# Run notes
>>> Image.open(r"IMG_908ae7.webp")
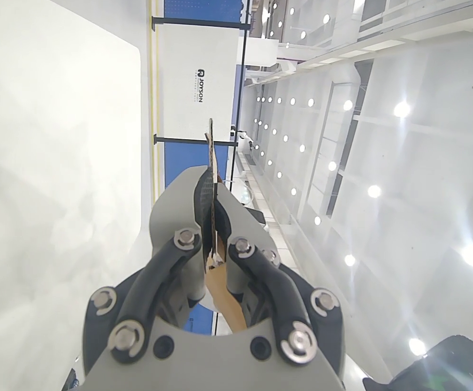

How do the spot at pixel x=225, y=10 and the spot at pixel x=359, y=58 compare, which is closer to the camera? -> The spot at pixel x=225, y=10
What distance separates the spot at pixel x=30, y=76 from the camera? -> About 0.8 ft
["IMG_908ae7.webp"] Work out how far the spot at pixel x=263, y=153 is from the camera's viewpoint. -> About 28.2 ft
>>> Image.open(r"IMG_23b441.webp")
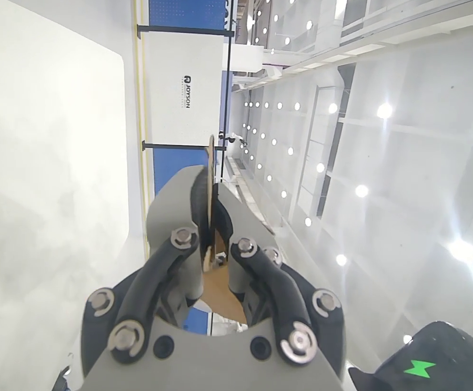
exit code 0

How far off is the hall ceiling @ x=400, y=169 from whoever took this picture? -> About 14.3 ft
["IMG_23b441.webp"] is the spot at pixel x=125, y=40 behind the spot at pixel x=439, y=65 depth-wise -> No
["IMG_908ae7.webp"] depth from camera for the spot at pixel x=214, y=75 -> About 9.1 ft
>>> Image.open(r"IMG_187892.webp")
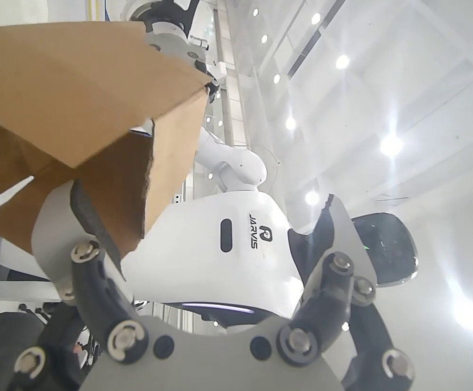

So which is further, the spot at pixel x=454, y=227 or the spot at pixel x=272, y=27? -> The spot at pixel x=272, y=27
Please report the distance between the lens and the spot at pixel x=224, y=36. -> About 20.8 ft
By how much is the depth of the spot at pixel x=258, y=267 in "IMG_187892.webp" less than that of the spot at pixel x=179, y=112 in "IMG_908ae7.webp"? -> 8.3 ft
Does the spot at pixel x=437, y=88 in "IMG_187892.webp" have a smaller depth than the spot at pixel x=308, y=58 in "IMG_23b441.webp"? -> Yes
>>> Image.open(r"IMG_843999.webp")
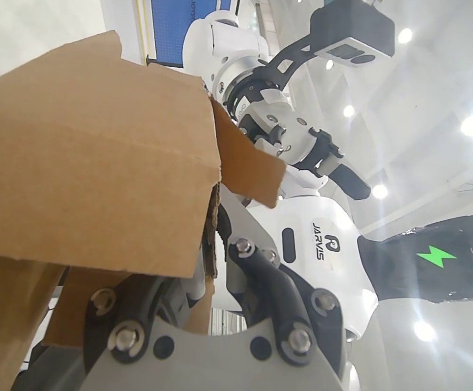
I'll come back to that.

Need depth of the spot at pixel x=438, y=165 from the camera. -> About 12.0 ft
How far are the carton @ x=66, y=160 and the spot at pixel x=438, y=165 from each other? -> About 15.9 ft
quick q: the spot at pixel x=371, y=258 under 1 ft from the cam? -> No
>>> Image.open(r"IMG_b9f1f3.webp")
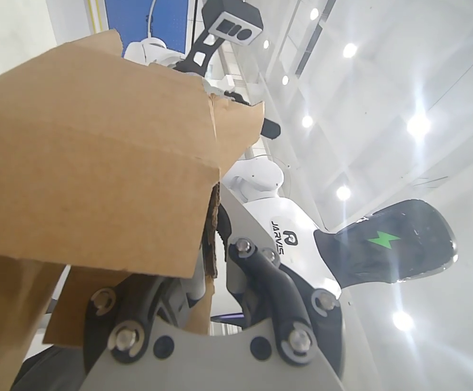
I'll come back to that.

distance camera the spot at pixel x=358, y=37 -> About 13.7 ft
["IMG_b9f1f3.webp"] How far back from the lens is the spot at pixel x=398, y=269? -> About 1.6 ft
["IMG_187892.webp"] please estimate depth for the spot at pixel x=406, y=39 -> About 11.8 ft
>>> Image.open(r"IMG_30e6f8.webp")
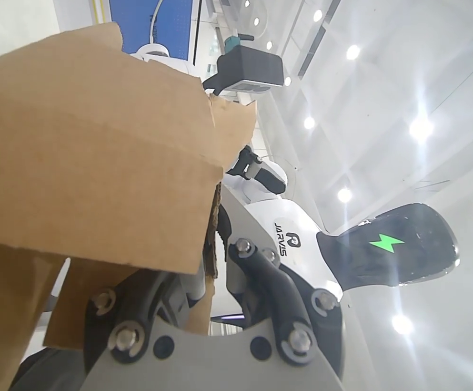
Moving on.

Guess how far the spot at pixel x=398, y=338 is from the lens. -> About 11.5 ft
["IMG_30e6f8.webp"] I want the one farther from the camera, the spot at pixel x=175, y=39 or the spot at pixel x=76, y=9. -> The spot at pixel x=175, y=39
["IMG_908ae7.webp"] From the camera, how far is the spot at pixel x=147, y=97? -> About 8.8 ft
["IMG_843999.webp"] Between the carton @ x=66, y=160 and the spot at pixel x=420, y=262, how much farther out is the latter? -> About 1.4 ft
